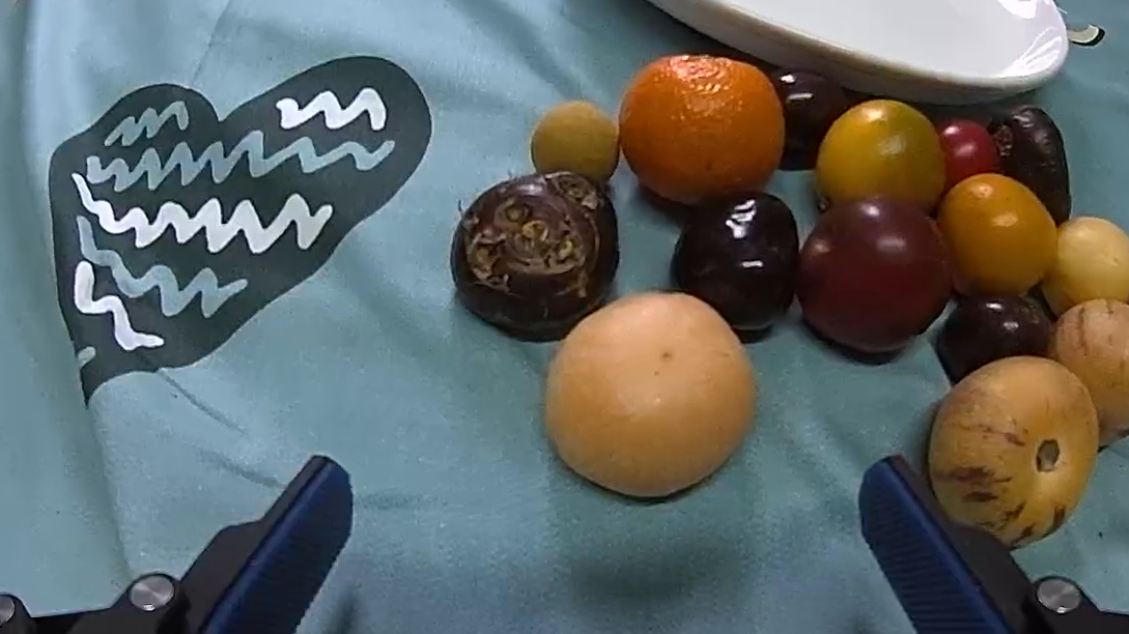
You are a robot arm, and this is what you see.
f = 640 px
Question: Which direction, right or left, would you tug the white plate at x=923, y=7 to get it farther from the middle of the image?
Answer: right

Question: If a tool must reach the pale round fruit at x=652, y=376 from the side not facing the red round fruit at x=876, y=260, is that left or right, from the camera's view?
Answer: left

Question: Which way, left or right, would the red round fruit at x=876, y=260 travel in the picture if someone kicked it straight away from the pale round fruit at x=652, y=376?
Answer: right

